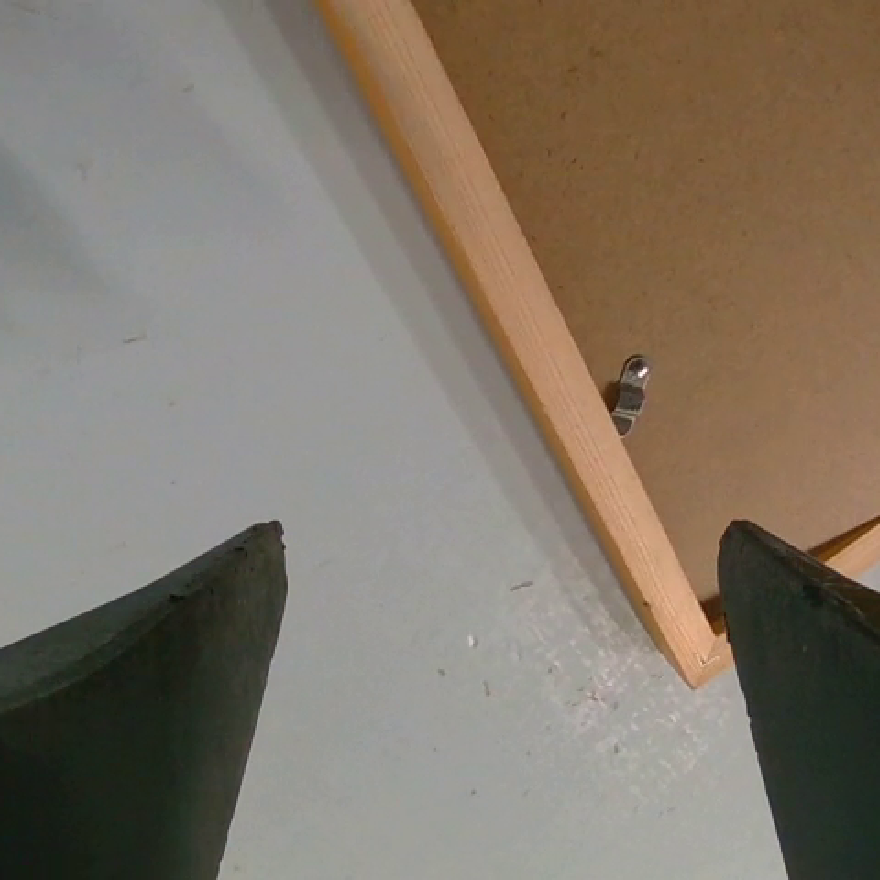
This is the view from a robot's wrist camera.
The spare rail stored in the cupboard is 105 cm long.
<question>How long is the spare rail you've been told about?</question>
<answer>105 cm</answer>
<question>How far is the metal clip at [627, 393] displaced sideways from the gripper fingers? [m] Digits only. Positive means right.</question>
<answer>0.035</answer>
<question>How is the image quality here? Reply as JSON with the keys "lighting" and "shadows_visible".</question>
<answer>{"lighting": "adequate", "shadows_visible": true}</answer>
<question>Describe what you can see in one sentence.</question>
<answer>A light wooden frame with a brown board inside it and a small metal clip lies on a pale grey, slightly scuffed surface, with two dark gripper fingers in the foreground.</answer>
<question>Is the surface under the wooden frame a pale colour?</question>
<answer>Yes, it's pale grey.</answer>
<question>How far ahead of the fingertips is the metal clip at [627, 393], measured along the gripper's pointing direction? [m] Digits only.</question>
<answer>0.069</answer>
